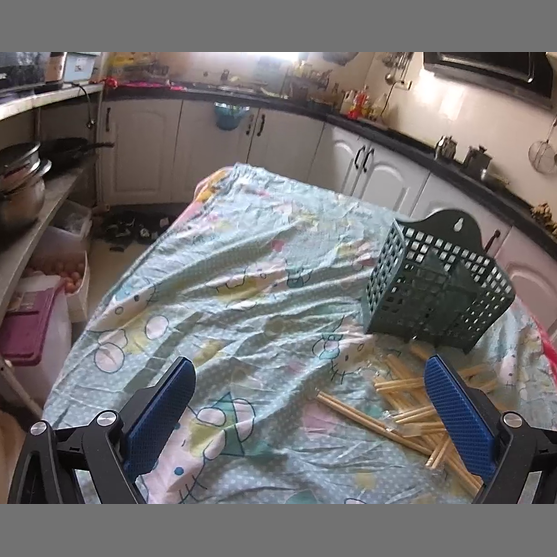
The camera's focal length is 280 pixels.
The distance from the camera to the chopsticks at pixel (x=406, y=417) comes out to 21.9 centimeters.
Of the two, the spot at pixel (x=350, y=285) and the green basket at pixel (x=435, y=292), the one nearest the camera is the green basket at pixel (x=435, y=292).
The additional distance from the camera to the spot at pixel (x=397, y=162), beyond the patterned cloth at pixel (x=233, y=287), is 71.5 centimeters.
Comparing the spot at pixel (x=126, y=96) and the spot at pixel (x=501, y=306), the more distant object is the spot at pixel (x=126, y=96).
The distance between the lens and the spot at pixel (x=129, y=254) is 119.7 centimeters.
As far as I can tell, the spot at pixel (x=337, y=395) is 24.1 centimeters from the camera.
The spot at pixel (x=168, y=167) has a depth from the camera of 132.7 centimeters.
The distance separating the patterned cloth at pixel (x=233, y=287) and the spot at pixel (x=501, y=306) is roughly 33.8 centimeters.
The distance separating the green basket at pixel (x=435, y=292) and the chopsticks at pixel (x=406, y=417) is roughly 14.0 centimeters.
